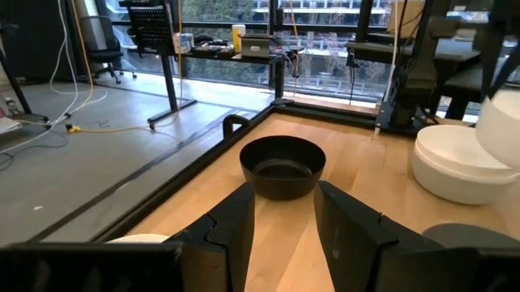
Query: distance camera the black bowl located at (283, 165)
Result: 55.0 centimetres
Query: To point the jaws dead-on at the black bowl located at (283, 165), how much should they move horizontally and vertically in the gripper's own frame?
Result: right: 3.3 centimetres, down: 16.6 centimetres
